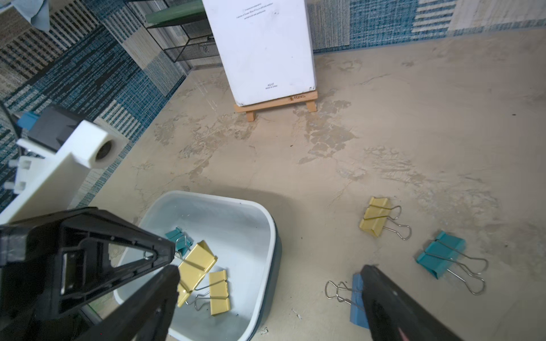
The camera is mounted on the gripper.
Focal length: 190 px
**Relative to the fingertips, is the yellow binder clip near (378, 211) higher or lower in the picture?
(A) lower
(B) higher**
B

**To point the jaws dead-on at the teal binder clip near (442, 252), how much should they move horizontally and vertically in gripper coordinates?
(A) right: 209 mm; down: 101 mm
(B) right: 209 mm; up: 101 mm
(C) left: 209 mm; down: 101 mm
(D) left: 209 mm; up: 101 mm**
A

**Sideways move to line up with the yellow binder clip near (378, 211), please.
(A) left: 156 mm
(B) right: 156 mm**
B

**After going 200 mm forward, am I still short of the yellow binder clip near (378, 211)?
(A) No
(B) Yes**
A

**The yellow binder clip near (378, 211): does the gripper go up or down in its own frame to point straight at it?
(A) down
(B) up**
A

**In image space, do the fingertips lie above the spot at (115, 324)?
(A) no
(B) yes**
B

